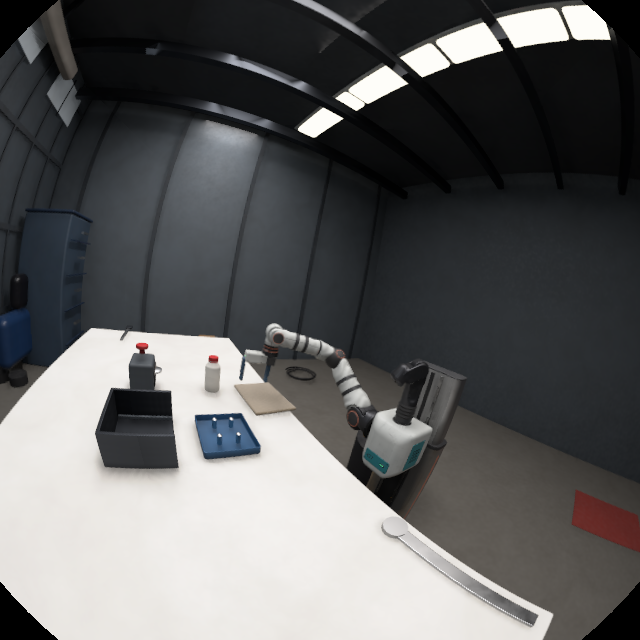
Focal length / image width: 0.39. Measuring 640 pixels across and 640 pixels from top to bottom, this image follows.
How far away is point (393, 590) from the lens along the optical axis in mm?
248

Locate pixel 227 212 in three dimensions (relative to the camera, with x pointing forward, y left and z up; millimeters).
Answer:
(3293, 1375, 1598)

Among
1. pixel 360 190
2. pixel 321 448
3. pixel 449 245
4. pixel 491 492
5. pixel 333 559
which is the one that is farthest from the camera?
pixel 360 190

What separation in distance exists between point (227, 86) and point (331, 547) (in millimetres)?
4032

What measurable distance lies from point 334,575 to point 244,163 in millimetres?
4297

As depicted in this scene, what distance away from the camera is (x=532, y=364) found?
8.025 ft

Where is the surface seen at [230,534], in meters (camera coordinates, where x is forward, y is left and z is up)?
(0.346, 0.180, -0.431)

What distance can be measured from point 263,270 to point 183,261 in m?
1.26

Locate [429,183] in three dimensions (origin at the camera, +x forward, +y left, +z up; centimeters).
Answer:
(398.2, -211.0, 263.0)

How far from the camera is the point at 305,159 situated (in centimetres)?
372.7

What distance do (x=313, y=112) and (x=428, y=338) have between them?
390.8cm

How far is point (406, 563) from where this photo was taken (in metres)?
0.31

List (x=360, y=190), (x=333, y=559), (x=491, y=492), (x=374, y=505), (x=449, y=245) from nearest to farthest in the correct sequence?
(x=333, y=559)
(x=374, y=505)
(x=491, y=492)
(x=449, y=245)
(x=360, y=190)

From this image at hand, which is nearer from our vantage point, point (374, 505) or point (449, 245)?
point (374, 505)

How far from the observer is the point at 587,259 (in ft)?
5.85

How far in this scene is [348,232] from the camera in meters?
4.53

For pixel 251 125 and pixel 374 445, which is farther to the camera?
pixel 251 125

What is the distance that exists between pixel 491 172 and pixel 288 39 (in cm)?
299.6

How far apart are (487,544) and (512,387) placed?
2.44 metres

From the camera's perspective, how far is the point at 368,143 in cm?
320.1

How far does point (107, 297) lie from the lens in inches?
101.35

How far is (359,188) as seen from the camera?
4.46 m

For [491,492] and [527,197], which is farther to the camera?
[527,197]
